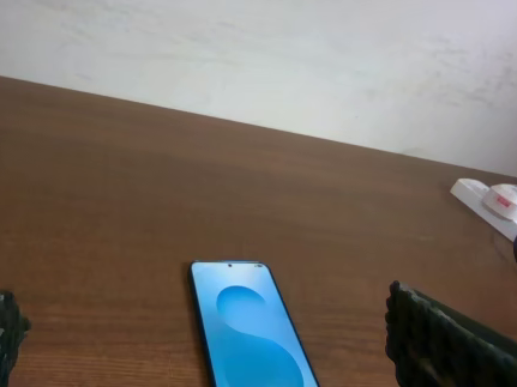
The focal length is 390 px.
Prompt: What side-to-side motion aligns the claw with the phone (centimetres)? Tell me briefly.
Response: Close to 3.3cm right.

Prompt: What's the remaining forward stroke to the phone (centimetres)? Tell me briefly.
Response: 12.6cm more.

